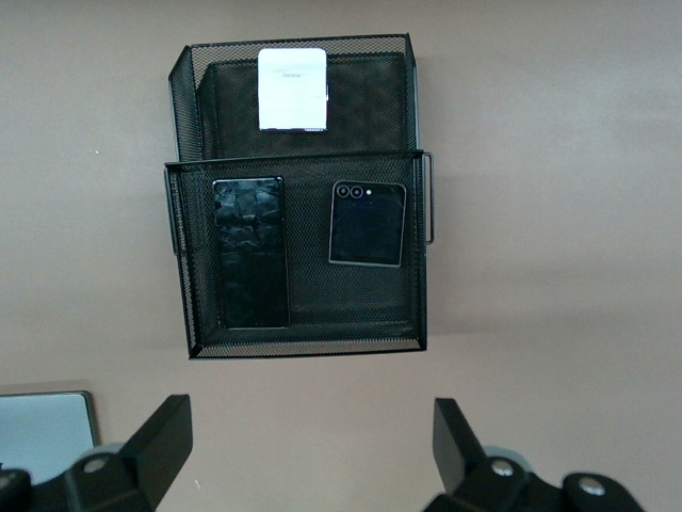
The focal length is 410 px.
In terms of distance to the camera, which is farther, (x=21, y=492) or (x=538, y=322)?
(x=538, y=322)

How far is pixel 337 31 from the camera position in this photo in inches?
20.21

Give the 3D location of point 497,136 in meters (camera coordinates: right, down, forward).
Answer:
(0.198, -0.157, 0.529)

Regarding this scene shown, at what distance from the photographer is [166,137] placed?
538 millimetres

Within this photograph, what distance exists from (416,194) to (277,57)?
0.697 feet

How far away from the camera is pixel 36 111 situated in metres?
0.534

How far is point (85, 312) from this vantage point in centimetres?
57.7

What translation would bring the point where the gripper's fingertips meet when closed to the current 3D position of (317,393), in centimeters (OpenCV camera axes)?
(-2.7, 13.4, 42.6)

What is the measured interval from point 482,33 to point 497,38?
20mm

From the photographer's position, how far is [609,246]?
1.799 feet

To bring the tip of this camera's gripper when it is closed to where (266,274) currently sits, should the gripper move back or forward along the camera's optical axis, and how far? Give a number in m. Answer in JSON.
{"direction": "forward", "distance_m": 0.270}

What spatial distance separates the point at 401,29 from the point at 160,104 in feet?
1.056

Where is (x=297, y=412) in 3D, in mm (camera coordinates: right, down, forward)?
(-66, 223, 595)

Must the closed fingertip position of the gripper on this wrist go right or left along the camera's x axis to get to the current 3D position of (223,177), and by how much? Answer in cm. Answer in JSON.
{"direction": "left", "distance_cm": 11.1}

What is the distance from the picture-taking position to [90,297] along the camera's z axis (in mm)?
573

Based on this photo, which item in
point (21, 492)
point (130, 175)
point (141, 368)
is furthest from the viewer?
point (141, 368)

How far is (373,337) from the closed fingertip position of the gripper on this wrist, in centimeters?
29.1

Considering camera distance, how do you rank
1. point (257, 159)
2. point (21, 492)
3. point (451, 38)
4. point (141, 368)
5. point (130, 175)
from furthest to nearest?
point (141, 368) > point (130, 175) > point (451, 38) > point (257, 159) > point (21, 492)

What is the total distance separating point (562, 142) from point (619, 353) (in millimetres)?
305

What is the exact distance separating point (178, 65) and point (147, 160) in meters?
0.153

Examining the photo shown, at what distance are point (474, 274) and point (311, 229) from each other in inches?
9.92

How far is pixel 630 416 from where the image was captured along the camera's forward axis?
586 mm

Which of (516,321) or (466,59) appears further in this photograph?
(516,321)

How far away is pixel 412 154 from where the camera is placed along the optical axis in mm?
395

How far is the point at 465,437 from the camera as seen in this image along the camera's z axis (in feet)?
0.391

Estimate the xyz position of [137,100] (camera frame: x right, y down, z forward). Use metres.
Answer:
(-0.267, -0.203, 0.530)

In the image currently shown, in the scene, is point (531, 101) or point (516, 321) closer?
point (531, 101)
